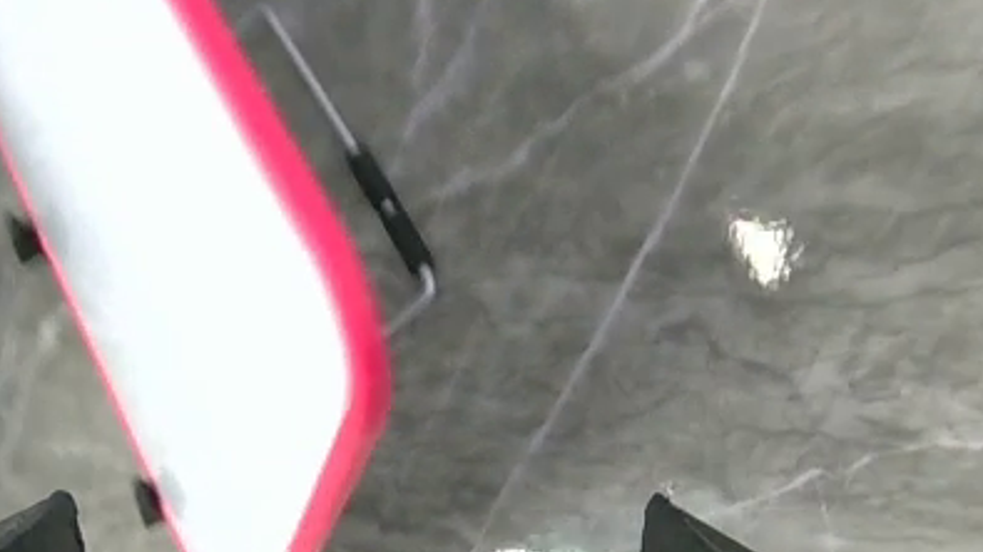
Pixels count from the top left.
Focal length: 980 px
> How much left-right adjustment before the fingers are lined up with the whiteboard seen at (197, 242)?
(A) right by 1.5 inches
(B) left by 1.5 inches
B
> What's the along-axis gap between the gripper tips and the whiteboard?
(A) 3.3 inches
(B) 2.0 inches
A
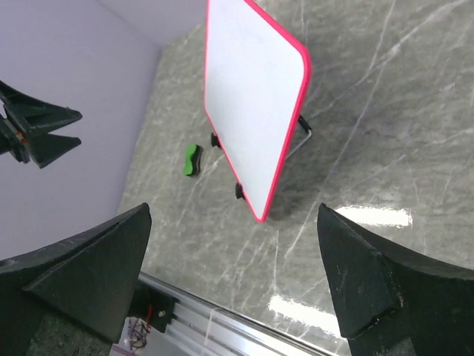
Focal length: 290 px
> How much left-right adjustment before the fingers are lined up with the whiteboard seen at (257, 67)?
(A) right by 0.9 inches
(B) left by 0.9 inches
A
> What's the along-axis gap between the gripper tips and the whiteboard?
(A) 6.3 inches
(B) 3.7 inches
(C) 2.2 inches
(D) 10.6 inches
D
